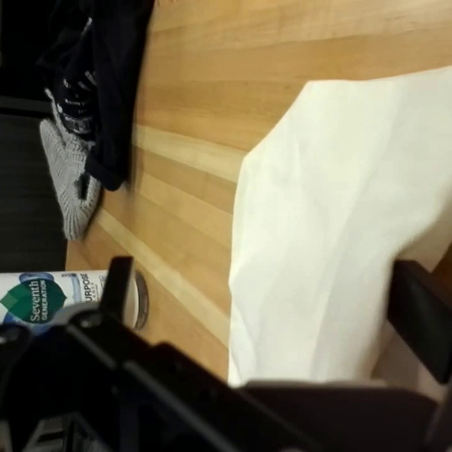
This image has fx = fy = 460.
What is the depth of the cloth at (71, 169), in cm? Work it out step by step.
Real size ≈ 16.3 cm
Edge pixels: (60, 121), (86, 227)
Size in pixels = sqrt((86 - 60)^2 + (227 - 121)^2) = 109 px
Distance = focal length * real size / size in pixels = 460 * 16.3 / 109 = 68.8 cm
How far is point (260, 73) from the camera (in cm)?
34.2
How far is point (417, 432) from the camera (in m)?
0.081
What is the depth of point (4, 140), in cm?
98.8
